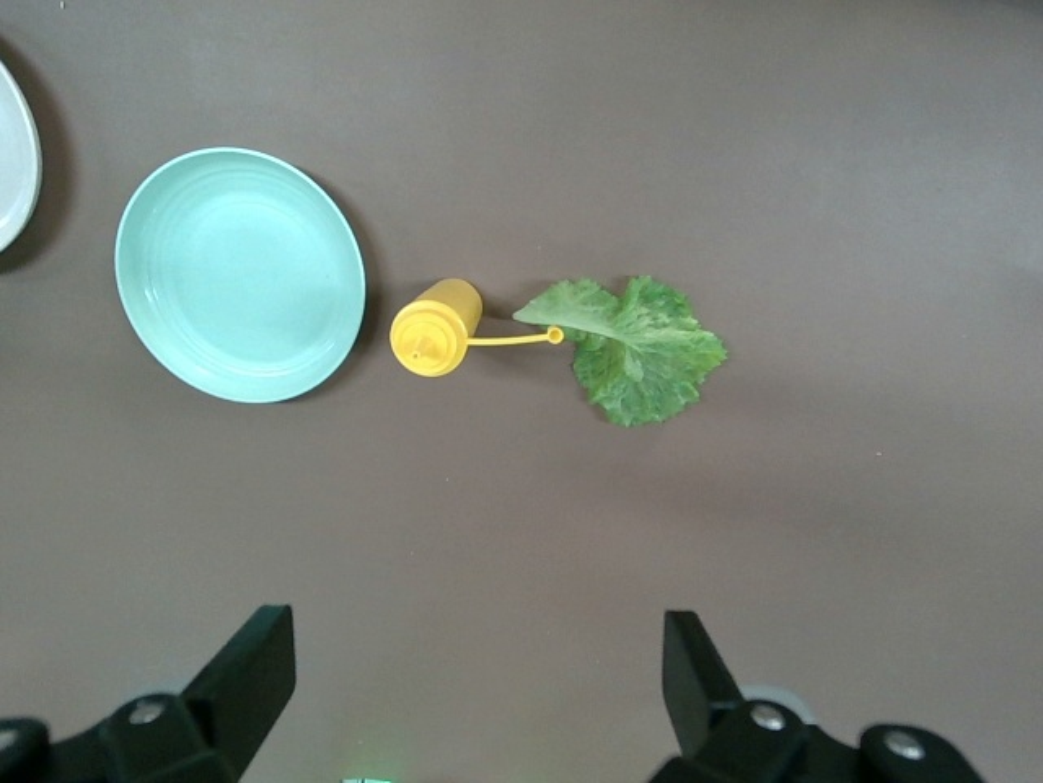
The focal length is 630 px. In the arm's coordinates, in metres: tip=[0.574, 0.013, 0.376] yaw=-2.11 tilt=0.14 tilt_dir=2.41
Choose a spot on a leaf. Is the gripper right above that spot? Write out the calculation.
Leaf: pixel (642, 359)
Where the gripper would land: (520, 351)
Error right in the picture ≈ 0.100 m
Error up in the picture ≈ -0.003 m
Picture right, in the arm's axes = (cos(yaw), sin(yaw)) = (cos(-2.11), sin(-2.11)) = (-0.513, -0.858)
Picture up, in the arm's axes = (-sin(yaw), cos(yaw)) = (0.858, -0.513)
Move = error right · picture right + error up · picture up = 0.100 · (-0.513, -0.858) + (-0.003) · (0.858, -0.513) = (-0.054, -0.084) m
Goal = tip + move = (0.574, 0.013) + (-0.054, -0.084) = (0.520, -0.071) m
Length of the move = √((-0.054)² + (-0.084)²) = 0.100 m
Lined up (within 0.02 m)? 0.100 ≥ 0.02, so no
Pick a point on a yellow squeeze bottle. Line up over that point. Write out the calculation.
Yellow squeeze bottle: pixel (432, 330)
Where the gripper would land: (520, 351)
Error right in the picture ≈ -0.048 m
Error up in the picture ≈ 0.043 m
Picture right, in the arm's axes = (cos(yaw), sin(yaw)) = (cos(-2.11), sin(-2.11)) = (-0.513, -0.858)
Picture up, in the arm's axes = (-sin(yaw), cos(yaw)) = (0.858, -0.513)
Move = error right · picture right + error up · picture up = -0.048 · (-0.513, -0.858) + 0.043 · (0.858, -0.513) = (0.062, 0.019) m
Goal = tip + move = (0.574, 0.013) + (0.062, 0.019) = (0.636, 0.032) m
Length of the move = √(0.062² + 0.019²) = 0.065 m
Lined up before moving (within 0.02 m)? 0.065 ≥ 0.02, so no
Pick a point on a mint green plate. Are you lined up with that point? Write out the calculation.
Mint green plate: pixel (240, 278)
Where the gripper would land: (520, 351)
Error right in the picture ≈ -0.228 m
Error up in the picture ≈ 0.065 m
Picture right, in the arm's axes = (cos(yaw), sin(yaw)) = (cos(-2.11), sin(-2.11)) = (-0.513, -0.858)
Picture up, in the arm's axes = (-sin(yaw), cos(yaw)) = (0.858, -0.513)
Move = error right · picture right + error up · picture up = -0.228 · (-0.513, -0.858) + 0.065 · (0.858, -0.513) = (0.173, 0.162) m
Goal = tip + move = (0.574, 0.013) + (0.173, 0.162) = (0.747, 0.175) m
Length of the move = √(0.173² + 0.162²) = 0.237 m
Lined up (within 0.02 m)? 0.237 ≥ 0.02, so no
